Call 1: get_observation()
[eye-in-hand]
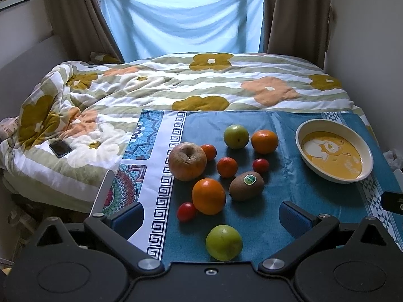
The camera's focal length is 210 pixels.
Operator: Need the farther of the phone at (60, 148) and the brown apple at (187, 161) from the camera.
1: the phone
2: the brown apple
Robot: 1
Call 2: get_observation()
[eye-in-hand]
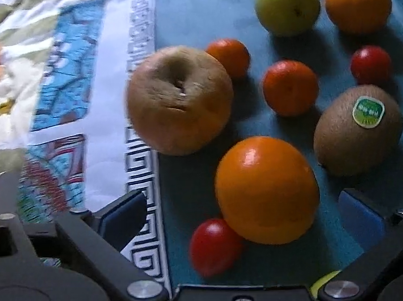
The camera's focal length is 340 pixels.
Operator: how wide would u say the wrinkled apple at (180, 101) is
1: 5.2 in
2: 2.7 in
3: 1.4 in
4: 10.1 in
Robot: 2
